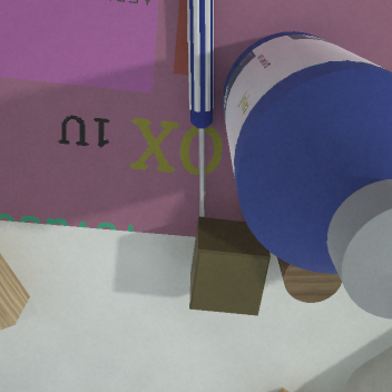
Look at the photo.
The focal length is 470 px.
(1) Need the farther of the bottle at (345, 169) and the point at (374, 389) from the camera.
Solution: Looks like the point at (374, 389).
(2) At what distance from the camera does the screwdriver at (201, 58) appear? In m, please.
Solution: Approximately 0.224 metres.
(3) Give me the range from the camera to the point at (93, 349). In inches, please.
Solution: Looks like 12.5 inches.
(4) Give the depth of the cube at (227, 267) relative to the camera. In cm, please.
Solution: Its depth is about 24.4 centimetres.
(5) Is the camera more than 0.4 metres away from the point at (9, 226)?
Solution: No.
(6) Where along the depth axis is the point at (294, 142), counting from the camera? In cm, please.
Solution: That's 12.8 centimetres.
